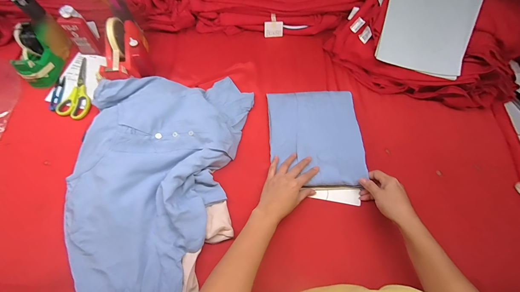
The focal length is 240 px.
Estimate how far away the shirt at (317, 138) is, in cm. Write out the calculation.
Endpoints: (269, 140), (362, 140)
Physical size ≈ 21.7 cm
Size in pixels = 362 - 269 = 93 px
Distance from the camera = focal length · physical size / size in pixels = 240 · 21.7 / 93 = 56.0 cm
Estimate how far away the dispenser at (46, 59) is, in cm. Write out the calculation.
Endpoints: (42, 23), (42, 88)
Physical size ≈ 16.4 cm
Size in pixels = 88 - 23 = 65 px
Distance from the camera = focal length · physical size / size in pixels = 240 · 16.4 / 65 = 60.6 cm
